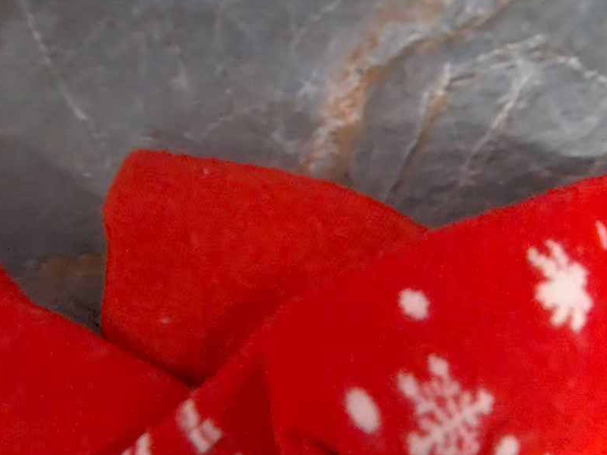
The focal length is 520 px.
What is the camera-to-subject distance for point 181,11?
0.310 feet

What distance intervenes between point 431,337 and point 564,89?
0.047 m

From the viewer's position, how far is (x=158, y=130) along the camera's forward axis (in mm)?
100

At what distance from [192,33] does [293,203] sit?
0.032 meters

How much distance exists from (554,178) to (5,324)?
0.336 feet

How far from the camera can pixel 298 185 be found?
9.6 cm

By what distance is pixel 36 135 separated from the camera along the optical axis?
10.4 cm

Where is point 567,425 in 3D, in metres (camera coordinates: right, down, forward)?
(0.044, 0.030, 0.078)

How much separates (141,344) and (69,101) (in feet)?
0.141

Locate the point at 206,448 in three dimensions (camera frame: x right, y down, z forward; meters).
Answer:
(-0.016, 0.035, 0.088)

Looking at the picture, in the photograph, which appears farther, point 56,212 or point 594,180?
point 56,212

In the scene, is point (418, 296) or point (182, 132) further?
point (182, 132)

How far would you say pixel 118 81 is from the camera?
0.099m

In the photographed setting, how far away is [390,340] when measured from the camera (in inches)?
3.09

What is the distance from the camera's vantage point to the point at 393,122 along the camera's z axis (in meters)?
0.093

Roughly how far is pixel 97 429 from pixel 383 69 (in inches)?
3.07

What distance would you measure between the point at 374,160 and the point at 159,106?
1.55 inches

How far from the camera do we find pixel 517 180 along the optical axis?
9.1 centimetres

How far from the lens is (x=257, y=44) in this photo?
93 mm

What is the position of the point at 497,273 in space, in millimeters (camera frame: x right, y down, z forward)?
(31, 7, 79)
